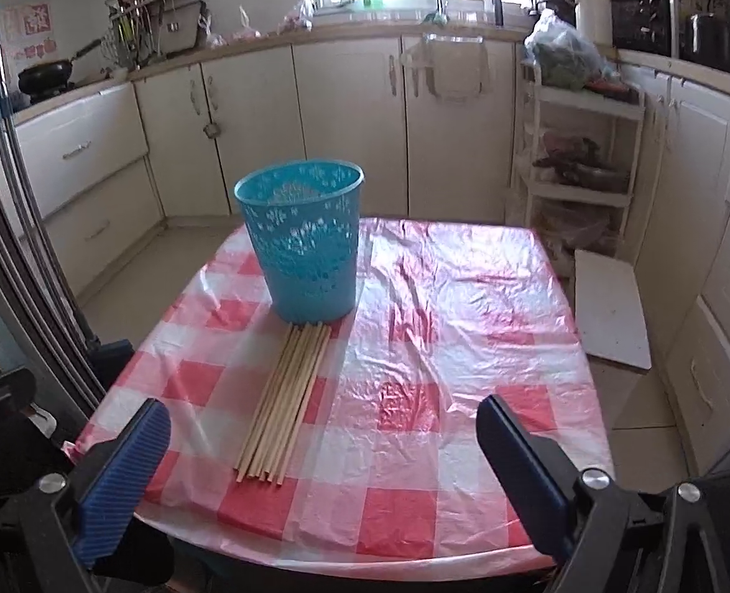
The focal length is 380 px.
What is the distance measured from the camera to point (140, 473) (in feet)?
0.271

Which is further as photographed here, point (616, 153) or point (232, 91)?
point (232, 91)

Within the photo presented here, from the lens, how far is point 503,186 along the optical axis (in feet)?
4.130

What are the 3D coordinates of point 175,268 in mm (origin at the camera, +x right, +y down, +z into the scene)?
(-745, -113, 1373)

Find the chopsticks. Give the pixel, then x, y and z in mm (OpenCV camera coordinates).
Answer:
[286,403], at (-72, 100, 342)

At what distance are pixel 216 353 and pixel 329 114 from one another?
1.075 m

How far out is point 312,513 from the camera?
0.253 metres

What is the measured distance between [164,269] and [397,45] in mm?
1198

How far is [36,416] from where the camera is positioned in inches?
16.06

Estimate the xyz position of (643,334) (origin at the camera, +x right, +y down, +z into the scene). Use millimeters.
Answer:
(531, 71, 581)

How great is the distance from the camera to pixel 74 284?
1075 mm

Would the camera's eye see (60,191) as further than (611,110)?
Yes

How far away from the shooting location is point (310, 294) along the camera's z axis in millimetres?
397

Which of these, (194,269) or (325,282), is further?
(194,269)

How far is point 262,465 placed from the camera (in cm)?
28.8

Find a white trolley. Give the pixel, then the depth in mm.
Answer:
(577,161), 943 mm

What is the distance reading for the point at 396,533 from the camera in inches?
9.29

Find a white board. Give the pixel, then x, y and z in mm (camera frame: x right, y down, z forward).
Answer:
(612, 315), at (484, 36, 629)

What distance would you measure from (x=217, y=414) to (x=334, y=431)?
11.4cm

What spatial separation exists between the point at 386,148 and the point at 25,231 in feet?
3.653
